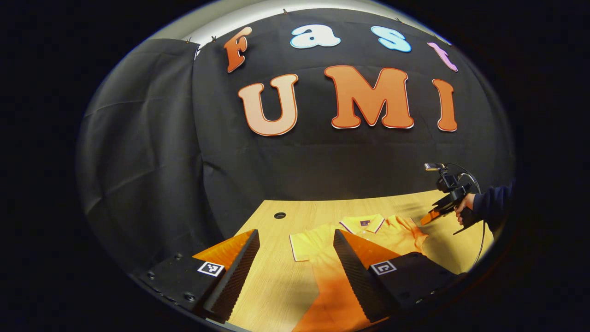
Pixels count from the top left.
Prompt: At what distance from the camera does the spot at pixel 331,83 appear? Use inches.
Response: Maybe 11.1 inches.

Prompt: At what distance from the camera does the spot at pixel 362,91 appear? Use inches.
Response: Maybe 10.4 inches.

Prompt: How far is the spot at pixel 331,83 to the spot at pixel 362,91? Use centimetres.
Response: About 7.3 centimetres apart.

